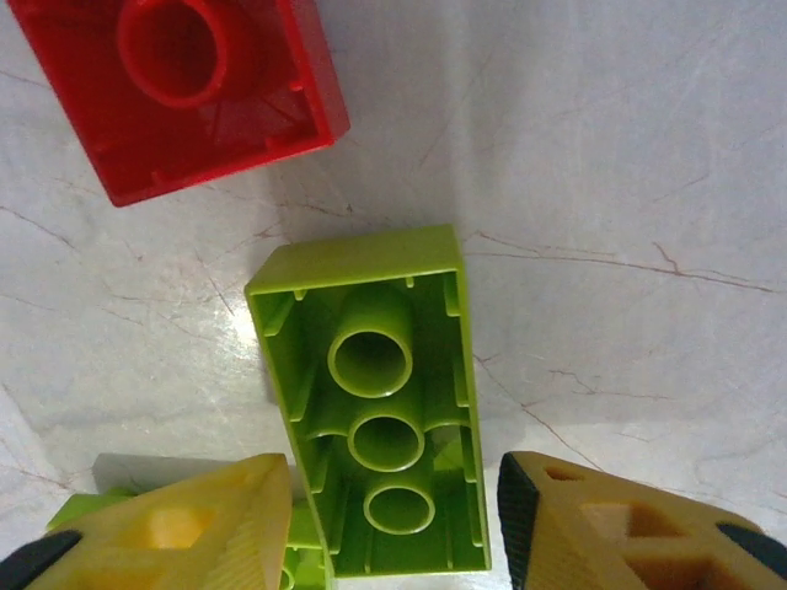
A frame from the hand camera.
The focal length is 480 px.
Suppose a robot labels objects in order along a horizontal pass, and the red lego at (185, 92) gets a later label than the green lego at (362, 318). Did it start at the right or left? right
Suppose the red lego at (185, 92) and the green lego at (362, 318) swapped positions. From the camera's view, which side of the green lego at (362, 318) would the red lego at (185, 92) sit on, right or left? right
